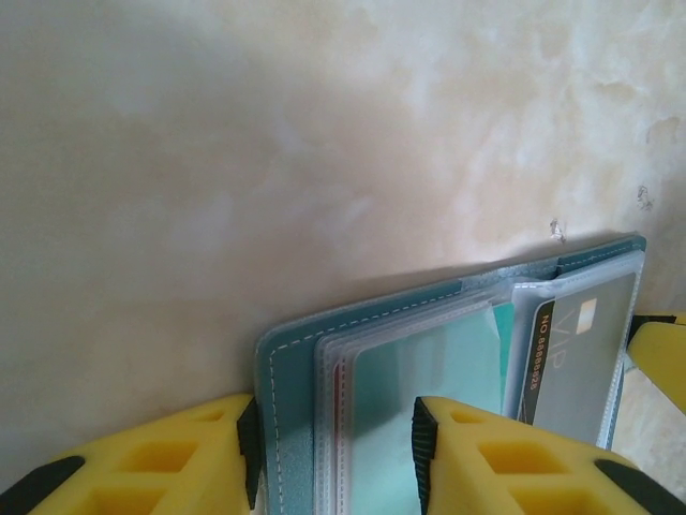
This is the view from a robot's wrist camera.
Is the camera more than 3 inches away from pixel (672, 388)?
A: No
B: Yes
B: Yes
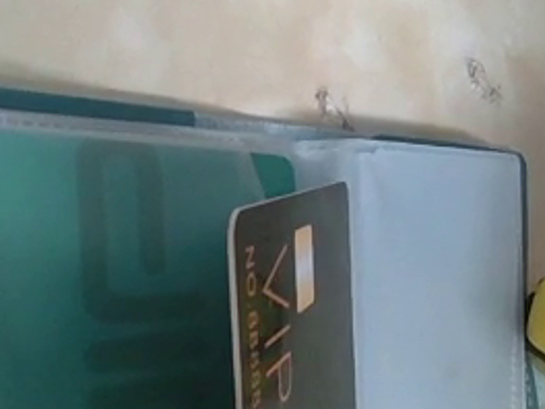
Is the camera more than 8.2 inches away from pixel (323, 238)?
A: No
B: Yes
A: No
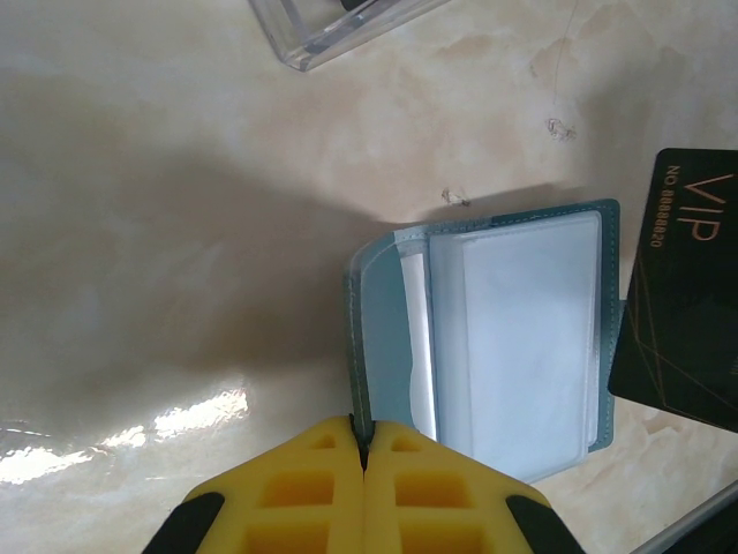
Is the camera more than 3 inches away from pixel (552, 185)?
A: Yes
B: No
A: Yes
